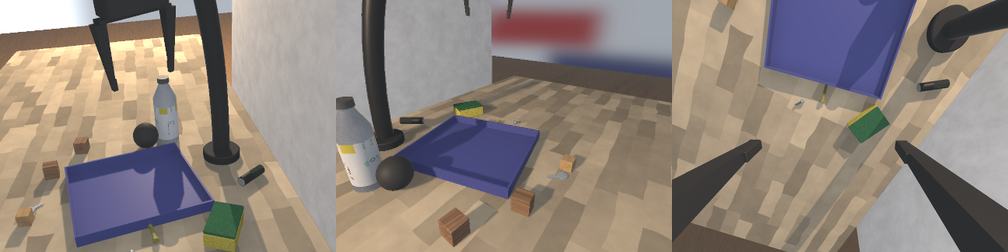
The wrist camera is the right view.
**Question:** How far from the camera would you say the spot at pixel (x=804, y=58) is?
**Answer:** 36.8cm

**Question:** How far is the sponge @ (x=868, y=123) away from the bolt @ (x=824, y=94)?
**Answer:** 12.9cm

**Question:** Range to the sponge @ (x=868, y=123)?
**Answer:** 39.2cm

**Question:** How distant is the spot at pixel (x=983, y=22) from the tray @ (x=838, y=41)?
**Answer:** 25.3cm

**Question:** What distance separates the battery @ (x=933, y=85) from the camera?
**Answer:** 38.1cm

**Question:** Need the closer of the bolt @ (x=824, y=94) and the spot at pixel (x=876, y=190) to the camera.
**Answer:** the bolt @ (x=824, y=94)

**Question:** How far away from the viewer does the tray @ (x=838, y=41) sit?
**Answer:** 35.8cm

**Question:** distance camera the spot at pixel (x=812, y=64)
**Answer:** 37.3cm

